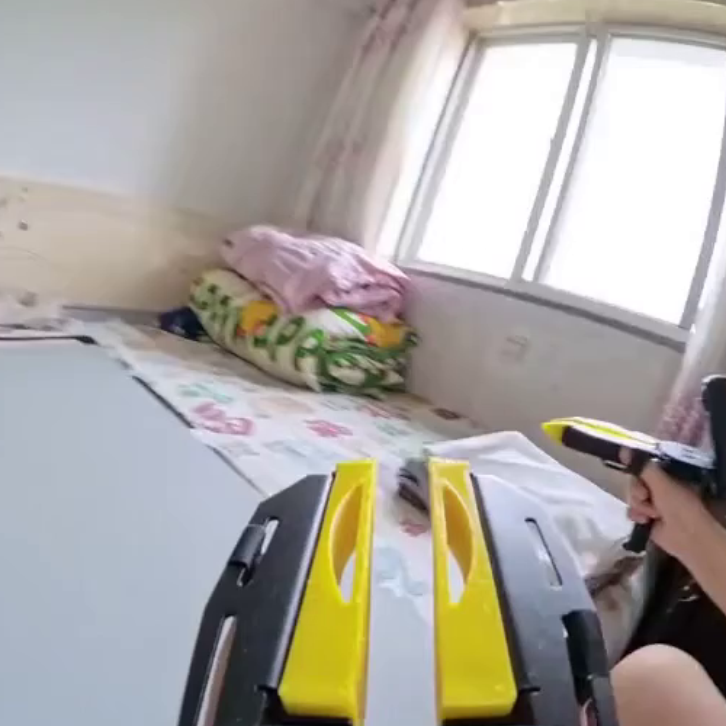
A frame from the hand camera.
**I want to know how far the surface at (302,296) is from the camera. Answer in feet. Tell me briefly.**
About 7.2 ft from the camera.

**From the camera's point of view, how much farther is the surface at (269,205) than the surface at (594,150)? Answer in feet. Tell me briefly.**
The surface at (269,205) is 4.3 ft farther back.

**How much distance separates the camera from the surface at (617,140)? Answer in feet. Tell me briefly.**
Approximately 6.8 ft.

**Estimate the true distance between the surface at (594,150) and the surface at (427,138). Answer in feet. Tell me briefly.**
approx 4.2 ft

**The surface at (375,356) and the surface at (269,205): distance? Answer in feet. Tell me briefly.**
Best guess: 6.5 ft.

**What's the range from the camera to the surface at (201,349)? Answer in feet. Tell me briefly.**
Around 8.1 ft.

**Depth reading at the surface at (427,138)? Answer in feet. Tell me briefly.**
The depth is 9.8 ft.

